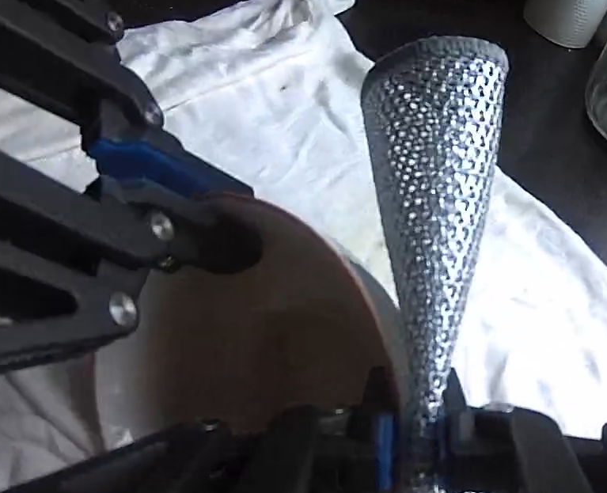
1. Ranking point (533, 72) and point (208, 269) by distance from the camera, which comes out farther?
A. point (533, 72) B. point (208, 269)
A
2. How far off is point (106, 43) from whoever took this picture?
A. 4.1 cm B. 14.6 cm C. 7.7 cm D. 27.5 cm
B
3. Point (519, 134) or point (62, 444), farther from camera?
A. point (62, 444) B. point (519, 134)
B
